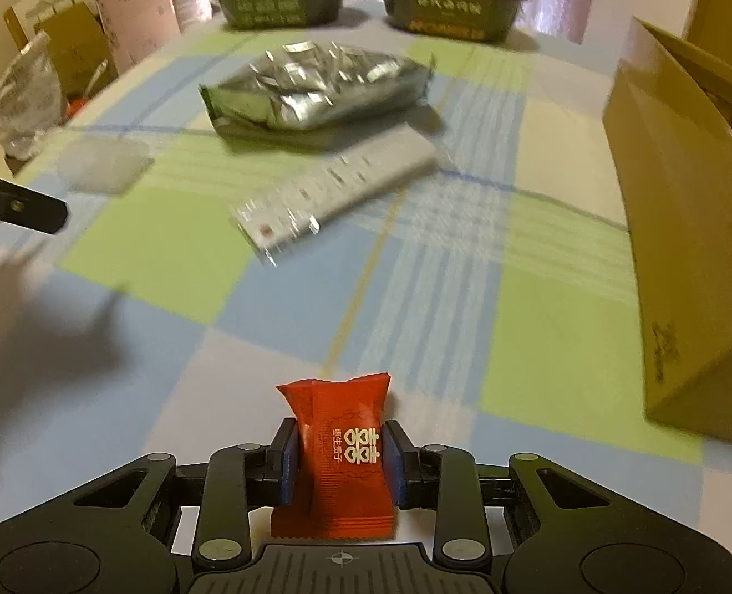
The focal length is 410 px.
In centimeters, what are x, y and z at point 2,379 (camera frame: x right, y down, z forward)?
(-22.7, 4.7, 18.2)

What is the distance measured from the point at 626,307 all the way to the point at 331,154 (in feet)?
0.76

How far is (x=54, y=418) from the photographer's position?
0.565ft

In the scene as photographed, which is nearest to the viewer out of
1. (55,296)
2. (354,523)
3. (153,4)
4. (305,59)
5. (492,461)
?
(354,523)

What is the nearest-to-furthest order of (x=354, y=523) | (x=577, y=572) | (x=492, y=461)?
(x=577, y=572) → (x=354, y=523) → (x=492, y=461)

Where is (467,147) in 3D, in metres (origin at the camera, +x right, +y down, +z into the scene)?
(0.081, -0.119, 0.308)

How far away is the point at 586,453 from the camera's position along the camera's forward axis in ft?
0.56

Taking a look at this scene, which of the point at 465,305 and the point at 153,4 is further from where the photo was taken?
the point at 153,4

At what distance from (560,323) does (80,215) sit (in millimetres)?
345

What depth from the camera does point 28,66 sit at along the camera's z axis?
662 mm

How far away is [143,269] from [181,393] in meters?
0.09

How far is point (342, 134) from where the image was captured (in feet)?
1.02

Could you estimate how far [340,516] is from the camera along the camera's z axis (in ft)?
0.40

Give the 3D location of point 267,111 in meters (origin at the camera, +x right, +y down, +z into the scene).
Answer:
(-0.071, -0.139, 0.281)

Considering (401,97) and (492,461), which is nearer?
(492,461)

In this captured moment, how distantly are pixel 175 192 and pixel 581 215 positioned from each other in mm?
295

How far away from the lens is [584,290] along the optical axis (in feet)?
0.75

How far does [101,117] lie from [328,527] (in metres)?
0.46

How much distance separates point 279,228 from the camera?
0.785 ft

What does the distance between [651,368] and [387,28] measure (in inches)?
19.85

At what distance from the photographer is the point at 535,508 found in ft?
0.21

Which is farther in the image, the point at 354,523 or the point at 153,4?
the point at 153,4

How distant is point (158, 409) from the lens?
0.592ft
